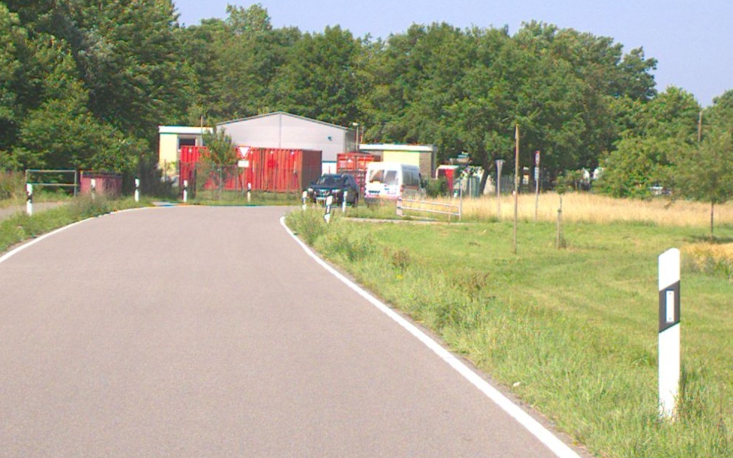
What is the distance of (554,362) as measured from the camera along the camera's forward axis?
19.7 m

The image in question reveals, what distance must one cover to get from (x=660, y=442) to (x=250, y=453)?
2311 mm

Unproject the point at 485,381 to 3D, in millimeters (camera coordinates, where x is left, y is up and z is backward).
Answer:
(-916, -1161, -19923)

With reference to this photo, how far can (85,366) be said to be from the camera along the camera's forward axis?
2079cm

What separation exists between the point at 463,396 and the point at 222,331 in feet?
22.9

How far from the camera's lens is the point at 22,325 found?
86.0 ft

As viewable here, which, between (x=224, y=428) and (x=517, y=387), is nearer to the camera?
(x=224, y=428)

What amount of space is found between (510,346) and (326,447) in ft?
24.1

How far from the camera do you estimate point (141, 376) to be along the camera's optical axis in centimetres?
2002

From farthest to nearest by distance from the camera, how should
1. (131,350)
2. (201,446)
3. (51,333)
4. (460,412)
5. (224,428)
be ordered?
(51,333) > (131,350) > (460,412) > (224,428) > (201,446)

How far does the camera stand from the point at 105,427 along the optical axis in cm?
1592

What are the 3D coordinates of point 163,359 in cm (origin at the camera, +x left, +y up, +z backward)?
(171, -109, -2182)

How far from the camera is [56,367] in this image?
2086cm

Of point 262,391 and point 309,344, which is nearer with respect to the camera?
point 262,391

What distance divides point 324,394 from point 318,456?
13.9 ft

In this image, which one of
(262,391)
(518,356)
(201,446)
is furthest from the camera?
(518,356)

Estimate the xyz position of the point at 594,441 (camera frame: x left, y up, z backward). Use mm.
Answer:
(-1350, -1251, -15359)

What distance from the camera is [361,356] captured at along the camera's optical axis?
2235 centimetres

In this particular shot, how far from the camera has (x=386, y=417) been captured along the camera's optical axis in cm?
1693

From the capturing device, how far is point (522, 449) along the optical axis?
14993mm

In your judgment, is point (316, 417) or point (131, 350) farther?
point (131, 350)

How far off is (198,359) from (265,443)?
6.86 metres

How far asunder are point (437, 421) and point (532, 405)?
1.45 metres
